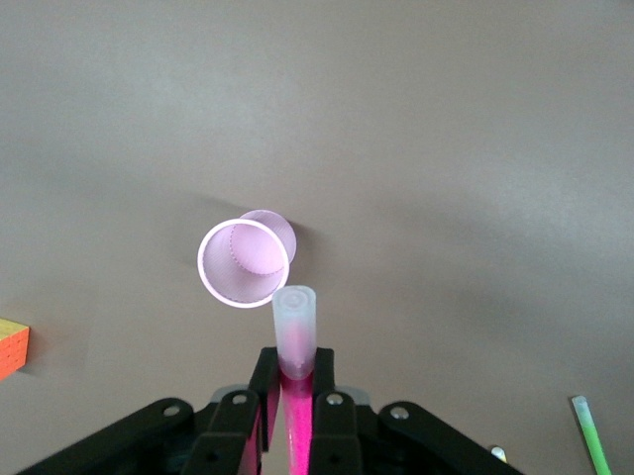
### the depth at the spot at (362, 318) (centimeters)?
47.9 cm.

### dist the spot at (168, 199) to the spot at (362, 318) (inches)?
10.9 in.

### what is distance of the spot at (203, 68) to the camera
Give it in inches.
16.8 in.

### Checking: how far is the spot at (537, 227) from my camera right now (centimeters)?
44.3 cm.

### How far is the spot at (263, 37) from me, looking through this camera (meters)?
0.416 m.

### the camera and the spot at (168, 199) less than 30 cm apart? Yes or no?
No.

